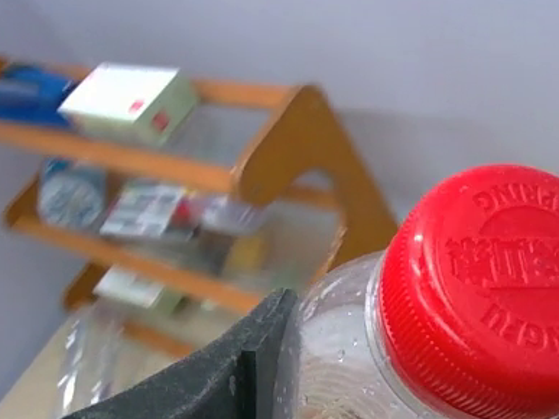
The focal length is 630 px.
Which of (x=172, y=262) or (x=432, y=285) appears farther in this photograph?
(x=172, y=262)

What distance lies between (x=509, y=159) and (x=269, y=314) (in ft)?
1.567

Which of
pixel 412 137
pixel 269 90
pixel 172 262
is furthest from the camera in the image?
pixel 172 262

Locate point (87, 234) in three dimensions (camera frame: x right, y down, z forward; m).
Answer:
(-0.205, 0.029, 0.749)

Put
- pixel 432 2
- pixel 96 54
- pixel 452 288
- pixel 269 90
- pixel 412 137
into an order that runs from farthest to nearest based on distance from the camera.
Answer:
pixel 96 54 → pixel 412 137 → pixel 269 90 → pixel 432 2 → pixel 452 288

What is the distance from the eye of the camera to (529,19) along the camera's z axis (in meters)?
0.410

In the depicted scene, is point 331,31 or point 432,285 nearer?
point 432,285

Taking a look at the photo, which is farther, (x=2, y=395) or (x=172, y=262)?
(x=2, y=395)

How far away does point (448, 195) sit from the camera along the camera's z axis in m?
0.082

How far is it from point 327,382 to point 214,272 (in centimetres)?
52.3

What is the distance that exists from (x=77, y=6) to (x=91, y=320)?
14.40 inches

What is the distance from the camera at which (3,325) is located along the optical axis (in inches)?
35.89

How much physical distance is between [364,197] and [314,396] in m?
0.441

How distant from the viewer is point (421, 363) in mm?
80

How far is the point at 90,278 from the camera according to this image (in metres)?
0.928

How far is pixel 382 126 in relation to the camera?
0.626m

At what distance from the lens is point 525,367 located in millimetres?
72

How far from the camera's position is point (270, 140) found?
1.497 ft

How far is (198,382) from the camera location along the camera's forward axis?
0.306ft

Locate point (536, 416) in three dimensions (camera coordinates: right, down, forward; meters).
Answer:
(0.034, 0.028, 0.078)

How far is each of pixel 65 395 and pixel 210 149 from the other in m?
0.397

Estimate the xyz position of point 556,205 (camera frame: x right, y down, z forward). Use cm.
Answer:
(3.8, -0.1, 8.0)

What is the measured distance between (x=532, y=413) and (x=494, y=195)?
30 mm
